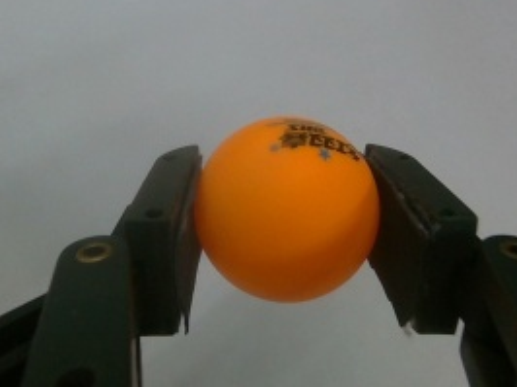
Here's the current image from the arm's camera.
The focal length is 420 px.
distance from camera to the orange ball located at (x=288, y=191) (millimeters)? Roughly 66 mm from the viewpoint.
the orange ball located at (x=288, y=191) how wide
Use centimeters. 3.4 cm
